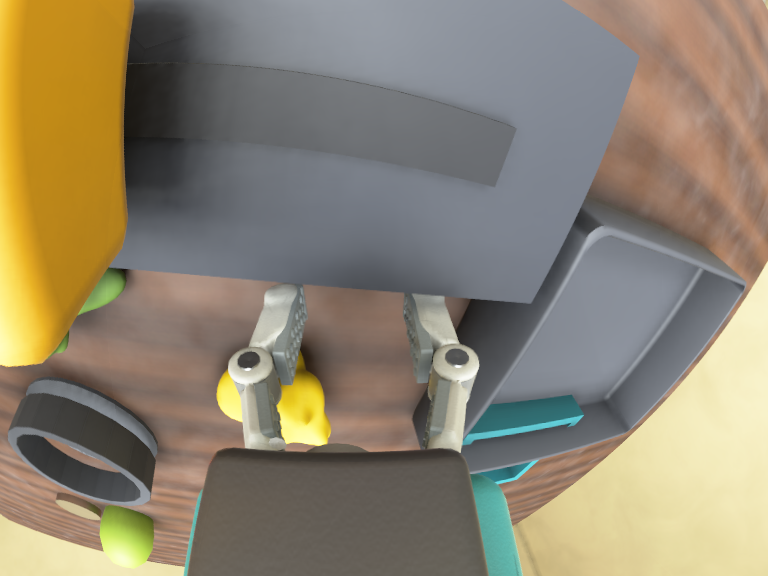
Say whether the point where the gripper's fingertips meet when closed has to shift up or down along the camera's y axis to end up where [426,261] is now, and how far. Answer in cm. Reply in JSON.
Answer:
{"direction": "up", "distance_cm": 1.7}

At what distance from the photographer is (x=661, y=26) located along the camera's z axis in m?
0.10

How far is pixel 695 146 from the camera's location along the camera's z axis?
0.476 ft

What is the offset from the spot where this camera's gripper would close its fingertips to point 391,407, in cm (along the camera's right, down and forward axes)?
(1.5, 6.9, 10.6)

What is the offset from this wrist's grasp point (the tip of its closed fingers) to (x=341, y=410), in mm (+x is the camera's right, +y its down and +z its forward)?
(-17, 69, 98)

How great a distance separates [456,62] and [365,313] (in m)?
0.12

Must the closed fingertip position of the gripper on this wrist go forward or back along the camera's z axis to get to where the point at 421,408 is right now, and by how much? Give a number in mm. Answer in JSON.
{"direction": "forward", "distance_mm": 98}

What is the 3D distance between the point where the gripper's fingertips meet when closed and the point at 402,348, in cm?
7.9

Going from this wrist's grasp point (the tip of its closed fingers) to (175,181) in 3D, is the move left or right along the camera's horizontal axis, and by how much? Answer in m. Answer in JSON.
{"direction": "left", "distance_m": 0.038}

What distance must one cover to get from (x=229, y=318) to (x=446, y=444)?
0.397 feet

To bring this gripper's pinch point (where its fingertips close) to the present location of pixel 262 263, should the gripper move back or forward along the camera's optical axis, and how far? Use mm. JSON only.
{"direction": "back", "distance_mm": 32}

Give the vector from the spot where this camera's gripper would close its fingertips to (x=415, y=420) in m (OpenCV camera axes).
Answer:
(0.031, 0.078, 0.104)

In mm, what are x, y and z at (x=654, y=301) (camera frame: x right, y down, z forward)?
(208, 10, 217)

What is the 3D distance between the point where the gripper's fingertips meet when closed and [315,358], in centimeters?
7.5

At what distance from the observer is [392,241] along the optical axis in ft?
0.30

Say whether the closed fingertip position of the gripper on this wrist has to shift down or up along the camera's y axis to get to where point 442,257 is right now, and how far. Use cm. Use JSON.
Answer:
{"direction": "up", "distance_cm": 1.8}

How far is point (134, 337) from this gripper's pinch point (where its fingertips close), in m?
0.12

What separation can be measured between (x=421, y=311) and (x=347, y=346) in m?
0.08

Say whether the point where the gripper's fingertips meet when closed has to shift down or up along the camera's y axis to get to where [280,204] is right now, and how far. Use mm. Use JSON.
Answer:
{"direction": "up", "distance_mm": 29}

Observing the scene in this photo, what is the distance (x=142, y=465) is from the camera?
0.572ft
